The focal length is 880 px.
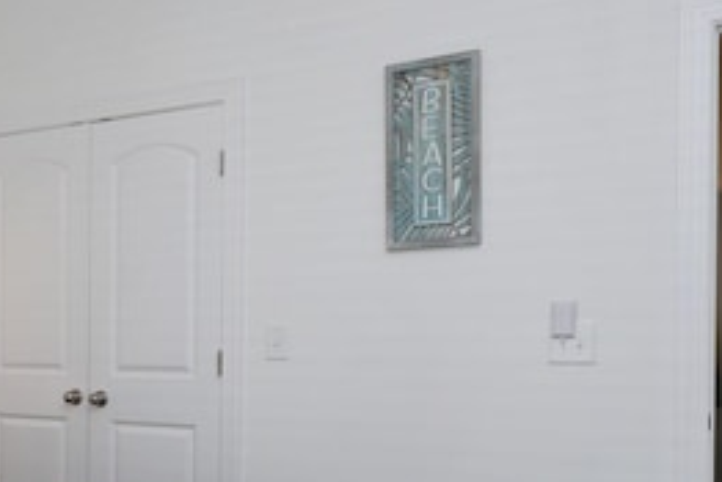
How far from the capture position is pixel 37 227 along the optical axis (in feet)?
11.4

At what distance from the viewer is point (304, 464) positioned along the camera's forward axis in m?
2.97

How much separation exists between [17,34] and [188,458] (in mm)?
1887

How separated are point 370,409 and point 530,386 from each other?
0.50 m

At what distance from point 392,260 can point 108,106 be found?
50.6 inches

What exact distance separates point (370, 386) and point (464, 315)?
0.38 metres

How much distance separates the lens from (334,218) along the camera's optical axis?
9.95 feet

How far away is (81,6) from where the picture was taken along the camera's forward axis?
347 centimetres

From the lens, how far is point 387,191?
9.79ft

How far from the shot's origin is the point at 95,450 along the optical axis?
326 centimetres

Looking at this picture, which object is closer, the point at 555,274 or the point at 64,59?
the point at 555,274

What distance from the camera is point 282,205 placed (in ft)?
10.2

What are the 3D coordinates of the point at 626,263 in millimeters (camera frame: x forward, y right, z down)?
(2722, 728, 77)

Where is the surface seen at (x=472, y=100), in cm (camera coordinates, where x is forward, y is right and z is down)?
(292, 32, -42)

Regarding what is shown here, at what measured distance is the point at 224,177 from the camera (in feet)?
10.4

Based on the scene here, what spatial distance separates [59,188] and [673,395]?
2301 mm

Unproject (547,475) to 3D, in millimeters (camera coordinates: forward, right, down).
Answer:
(2725, 539, 703)

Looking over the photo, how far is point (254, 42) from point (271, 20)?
0.09 m

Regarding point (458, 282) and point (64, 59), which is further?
point (64, 59)

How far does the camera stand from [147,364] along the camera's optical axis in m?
3.22

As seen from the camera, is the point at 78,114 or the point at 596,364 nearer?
the point at 596,364
